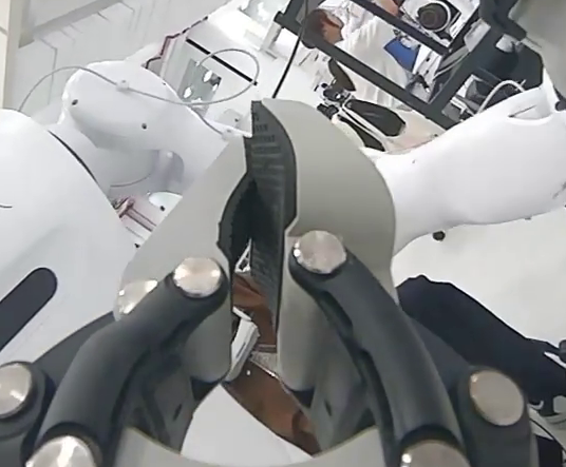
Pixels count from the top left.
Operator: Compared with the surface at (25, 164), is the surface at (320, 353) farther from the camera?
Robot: No.
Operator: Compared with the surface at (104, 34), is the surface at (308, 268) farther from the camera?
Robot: No.
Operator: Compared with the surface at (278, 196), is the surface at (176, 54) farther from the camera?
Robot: Yes.
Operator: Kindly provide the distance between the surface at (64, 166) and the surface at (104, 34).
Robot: 424 cm.
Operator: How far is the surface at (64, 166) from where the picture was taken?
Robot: 37 cm.
